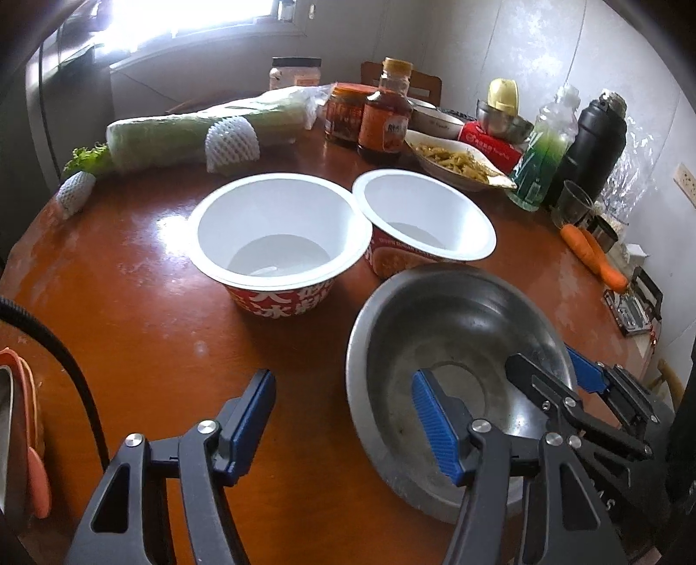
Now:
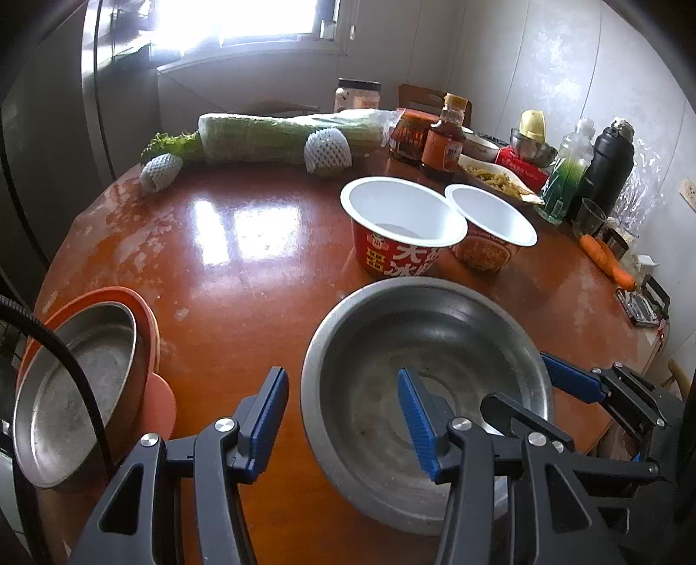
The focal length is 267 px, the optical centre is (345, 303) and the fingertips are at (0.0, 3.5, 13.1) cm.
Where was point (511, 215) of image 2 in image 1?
[461, 208]
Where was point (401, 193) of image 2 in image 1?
[294, 193]
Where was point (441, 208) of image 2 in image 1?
[343, 210]
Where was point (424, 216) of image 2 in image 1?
[325, 222]
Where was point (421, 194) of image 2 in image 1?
[319, 192]
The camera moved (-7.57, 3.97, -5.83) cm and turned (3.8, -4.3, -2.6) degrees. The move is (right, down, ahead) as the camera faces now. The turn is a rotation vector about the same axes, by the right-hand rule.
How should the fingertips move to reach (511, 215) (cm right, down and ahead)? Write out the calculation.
In image 1: (461, 208)
Lens distortion: too large to triangulate
Estimated depth: about 25.2 cm
Right of the camera: about 19.1 cm
Down from the camera: about -10.1 cm
From the fingertips = (right, down, depth) - fingertips = (19.1, -10.1, 25.2) - (0.0, 3.5, 13.1) = (19.1, -13.6, 12.1) cm
Between the fingers? no
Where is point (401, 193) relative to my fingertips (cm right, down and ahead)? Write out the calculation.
In image 1: (294, 193)
Lens distortion: too large to triangulate
Estimated depth: about 24.2 cm
Right of the camera: about 5.5 cm
Down from the camera: about -10.7 cm
From the fingertips = (right, down, depth) - fingertips = (5.5, -10.7, 24.2) - (0.0, 3.5, 13.1) = (5.5, -14.2, 11.1) cm
Between the fingers? no
